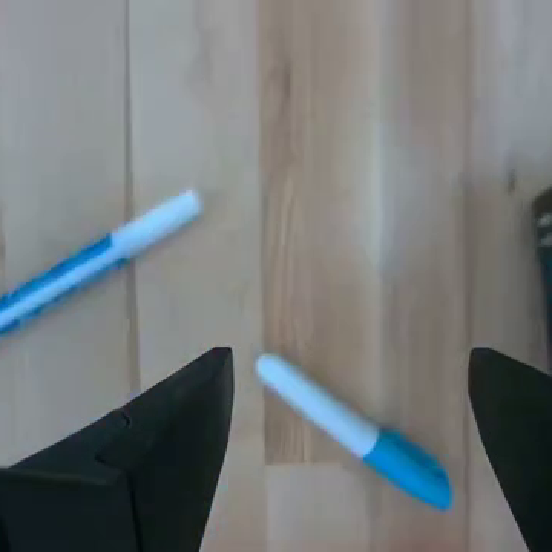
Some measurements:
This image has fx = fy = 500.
**Starting a slow downward pan at the top of the picture, which would a viewer see before the other: the light-blue-capped marker at (351, 428) or the blue-banded marker at (11, 307)?
[A] the light-blue-capped marker
[B] the blue-banded marker**
B

**After trading the spots of the light-blue-capped marker at (351, 428) and the blue-banded marker at (11, 307), which way would the light-blue-capped marker at (351, 428) have moved in the picture, right or left?
[A] left
[B] right**
A

**Would it be wrong to deny that the light-blue-capped marker at (351, 428) is to the left of the blue-banded marker at (11, 307), from the camera's perspective?
[A] no
[B] yes**
A

**Suppose the wrist-camera picture is spun 180 degrees. Of the blue-banded marker at (11, 307) or the light-blue-capped marker at (351, 428), which ends up closer to the image's bottom?
[A] the blue-banded marker
[B] the light-blue-capped marker**
A

